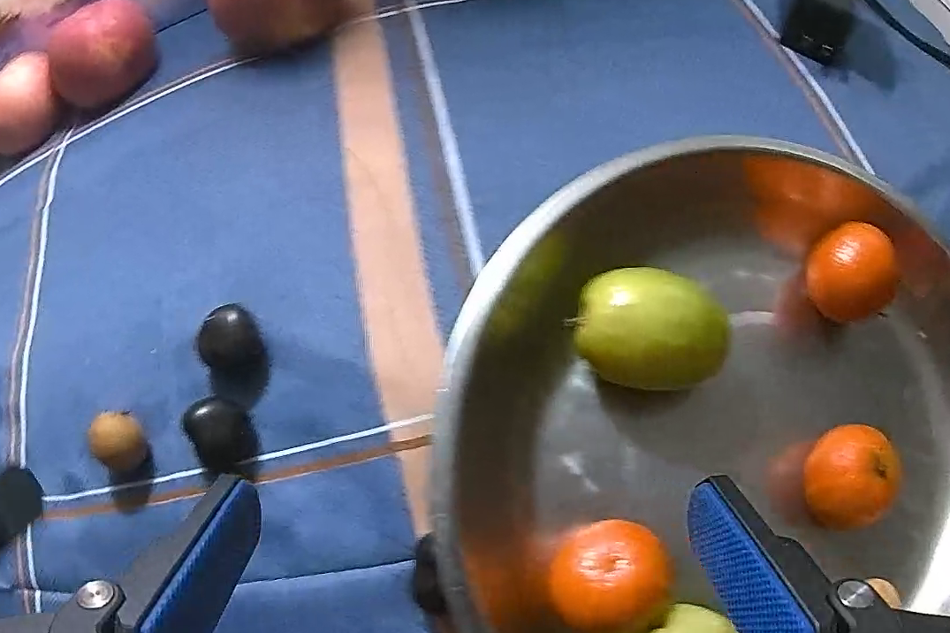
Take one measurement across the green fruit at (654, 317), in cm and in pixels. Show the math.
Real size: about 3.8 cm
Opposite edges: (643, 389), (662, 270)
Apparent size = sqrt((662 - 643)^2 + (389 - 270)^2) = 121 px
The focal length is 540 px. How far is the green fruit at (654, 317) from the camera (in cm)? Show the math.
Depth = focal length * real size / apparent size = 540 * 3.8 / 121 = 17.0 cm
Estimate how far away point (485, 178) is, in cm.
21.9
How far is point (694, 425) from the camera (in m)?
0.178
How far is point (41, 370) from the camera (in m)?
0.210
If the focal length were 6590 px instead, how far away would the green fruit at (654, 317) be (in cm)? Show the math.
Depth = focal length * real size / apparent size = 6590 * 3.8 / 121 = 207.0 cm
